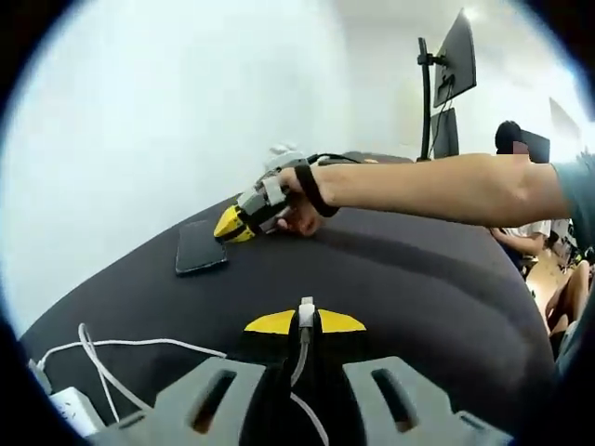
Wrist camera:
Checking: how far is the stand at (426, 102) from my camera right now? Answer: 0.616 m
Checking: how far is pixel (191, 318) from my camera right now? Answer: 0.165 m
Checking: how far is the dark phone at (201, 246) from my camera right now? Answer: 0.290 m
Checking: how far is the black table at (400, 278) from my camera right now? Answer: 0.221 m
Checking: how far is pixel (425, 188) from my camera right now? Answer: 0.191 m
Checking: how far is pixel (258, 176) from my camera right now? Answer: 0.636 m
